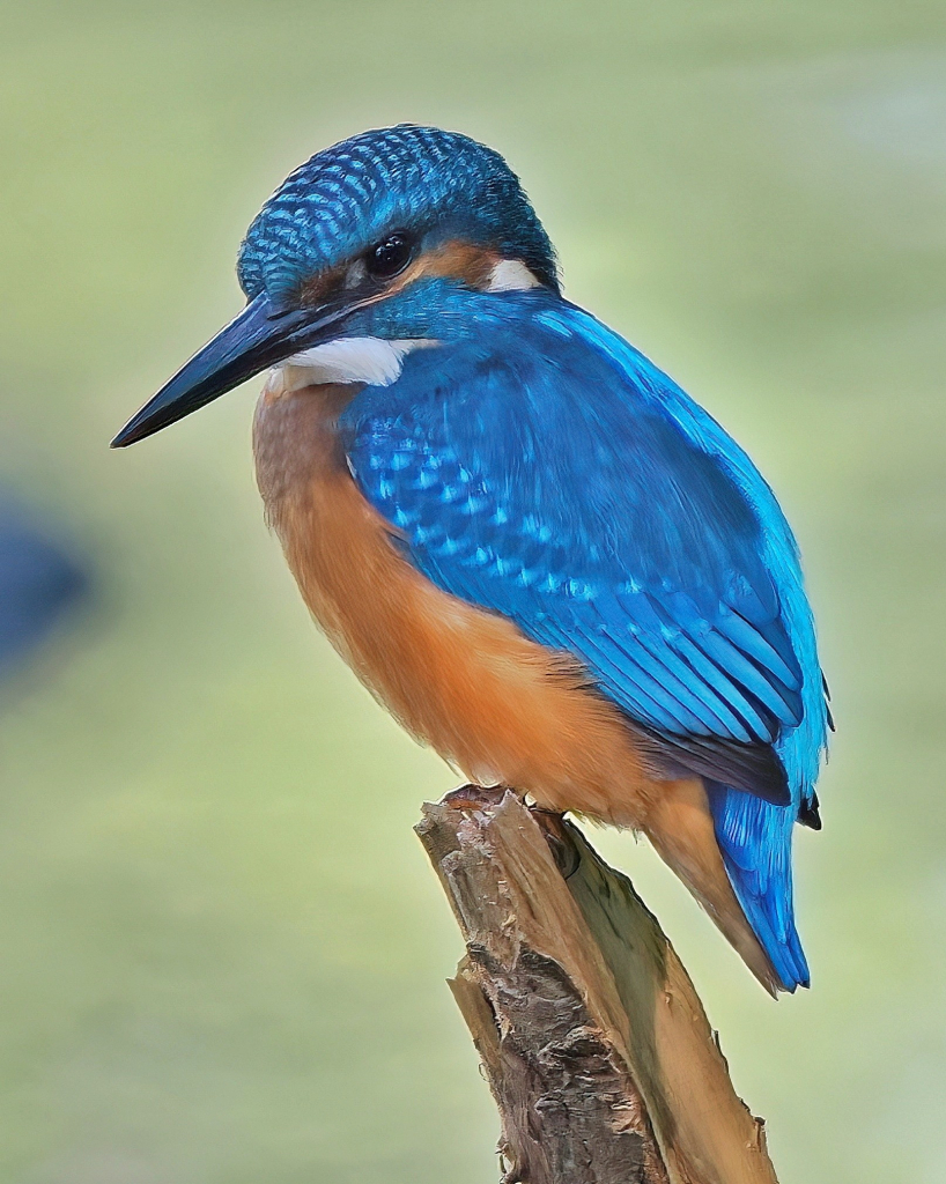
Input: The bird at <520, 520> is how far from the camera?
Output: Somewhere near 37.8 centimetres.
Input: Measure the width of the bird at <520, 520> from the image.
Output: Around 6.4 centimetres across.
